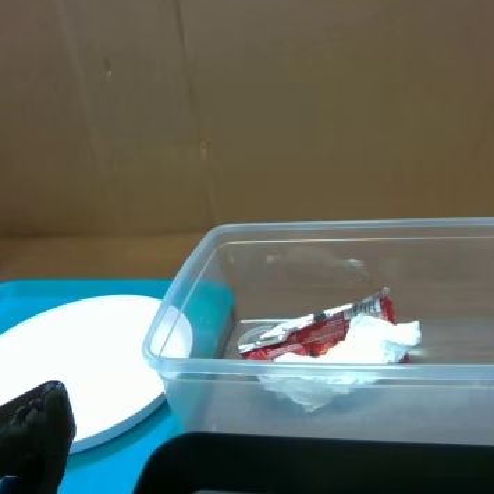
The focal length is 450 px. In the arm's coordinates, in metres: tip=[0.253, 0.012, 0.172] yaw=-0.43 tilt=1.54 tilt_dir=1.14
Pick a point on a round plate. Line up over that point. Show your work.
Round plate: at (74, 347)
Where the gripper would land: below the image
Offset right in the image ≈ -0.207 m
Offset up in the image ≈ 0.256 m
Image right, in the arm's axes = (cos(yaw), sin(yaw)) = (cos(-0.43), sin(-0.43)) = (0.909, -0.417)
Image up, in the arm's axes = (-sin(yaw), cos(yaw)) = (0.417, 0.909)
Move = offset right × image right + offset up × image up = -0.207 × (0.909, -0.417) + 0.256 × (0.417, 0.909) = (-0.081, 0.319) m
Goal = tip + move = (0.253, 0.012) + (-0.081, 0.319) = (0.172, 0.331) m
Distance to move = √((-0.081)² + 0.319²) = 0.329 m
Lined up to begin with (within 0.02 m)? 0.329 ≥ 0.02, so no
